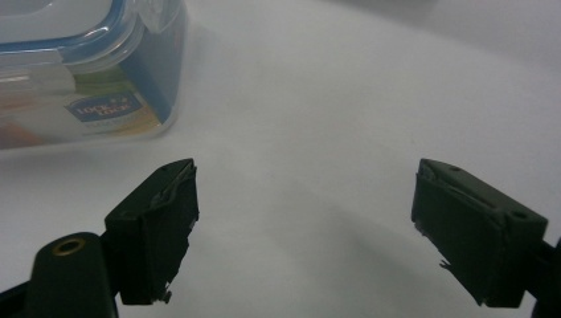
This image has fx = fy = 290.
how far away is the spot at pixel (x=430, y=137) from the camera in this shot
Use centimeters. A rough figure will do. The camera is 15 cm from the spot at pixel (x=430, y=137).
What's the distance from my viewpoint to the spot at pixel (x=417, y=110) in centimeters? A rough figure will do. It's roughly 16 cm from the lens.
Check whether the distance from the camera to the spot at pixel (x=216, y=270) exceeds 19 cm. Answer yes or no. no
